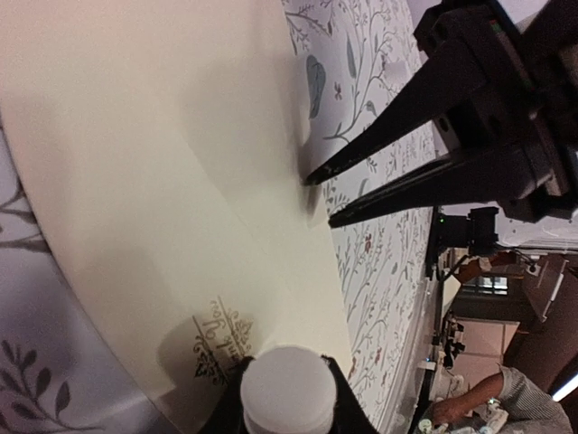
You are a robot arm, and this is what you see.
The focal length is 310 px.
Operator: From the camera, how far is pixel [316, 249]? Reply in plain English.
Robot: Depth: 0.139m.
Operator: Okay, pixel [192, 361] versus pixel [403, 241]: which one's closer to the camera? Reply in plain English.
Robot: Pixel [192, 361] is closer.
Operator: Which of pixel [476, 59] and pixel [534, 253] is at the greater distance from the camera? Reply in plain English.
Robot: Pixel [534, 253] is the farther one.
